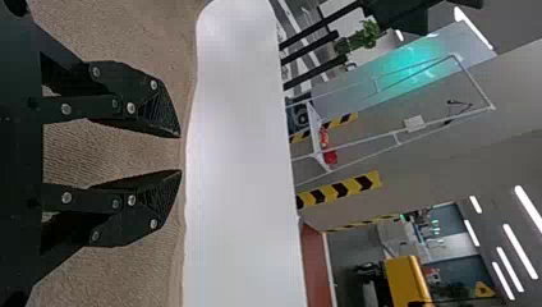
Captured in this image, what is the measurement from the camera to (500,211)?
6.86m

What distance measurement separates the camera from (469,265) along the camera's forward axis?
11.63 m

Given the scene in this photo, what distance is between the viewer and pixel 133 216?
0.15 m

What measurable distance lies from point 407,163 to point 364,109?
2.131 feet

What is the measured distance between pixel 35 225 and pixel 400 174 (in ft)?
7.07

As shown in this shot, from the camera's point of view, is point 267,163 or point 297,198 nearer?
point 267,163

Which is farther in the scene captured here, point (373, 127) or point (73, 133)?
point (373, 127)

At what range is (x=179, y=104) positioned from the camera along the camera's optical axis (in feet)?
1.03

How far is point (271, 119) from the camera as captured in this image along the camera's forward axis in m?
0.55

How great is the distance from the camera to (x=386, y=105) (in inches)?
91.41

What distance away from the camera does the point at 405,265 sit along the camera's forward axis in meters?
3.53

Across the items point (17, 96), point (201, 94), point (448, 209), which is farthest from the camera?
point (448, 209)

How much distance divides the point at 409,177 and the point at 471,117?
22.58 inches

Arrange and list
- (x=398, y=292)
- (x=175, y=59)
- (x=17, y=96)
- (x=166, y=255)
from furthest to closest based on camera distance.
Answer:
(x=398, y=292), (x=175, y=59), (x=166, y=255), (x=17, y=96)

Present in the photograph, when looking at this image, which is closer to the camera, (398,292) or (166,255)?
(166,255)

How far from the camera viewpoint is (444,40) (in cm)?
247.9

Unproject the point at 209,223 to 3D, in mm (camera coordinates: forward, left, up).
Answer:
(300, 72, -77)

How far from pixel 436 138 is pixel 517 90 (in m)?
0.58

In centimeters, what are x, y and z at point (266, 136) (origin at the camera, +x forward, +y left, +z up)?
(50.7, 1.6, 2.9)

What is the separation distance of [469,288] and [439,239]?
2.27 meters

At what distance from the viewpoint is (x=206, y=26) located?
0.46 m

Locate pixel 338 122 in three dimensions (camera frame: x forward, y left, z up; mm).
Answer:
(2512, -569, 273)

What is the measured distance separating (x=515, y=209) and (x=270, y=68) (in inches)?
291.34
